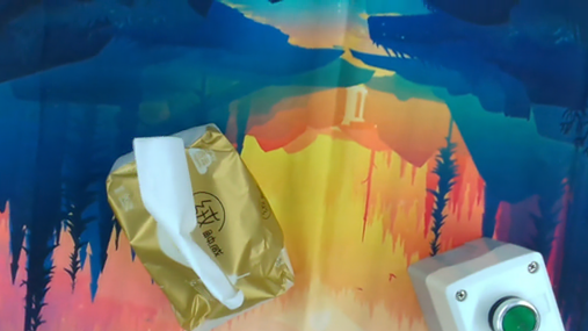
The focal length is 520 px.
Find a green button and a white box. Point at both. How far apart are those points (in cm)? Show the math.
Green button: pixel (520, 317), depth ~ 34.1 cm
White box: pixel (494, 271), depth ~ 34.9 cm
Offset in the image plane ~ 3.2 cm
Depth offset = 34.9 - 34.1 = 0.8 cm
Distance = sqrt(offset in the image plane**2 + depth offset**2) = sqrt(3.2**2 + 0.8**2) = 3.3 cm
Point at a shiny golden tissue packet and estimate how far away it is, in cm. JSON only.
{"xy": [239, 234], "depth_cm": 35.4}
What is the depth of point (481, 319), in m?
0.351
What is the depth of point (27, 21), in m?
0.384
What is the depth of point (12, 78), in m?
0.388
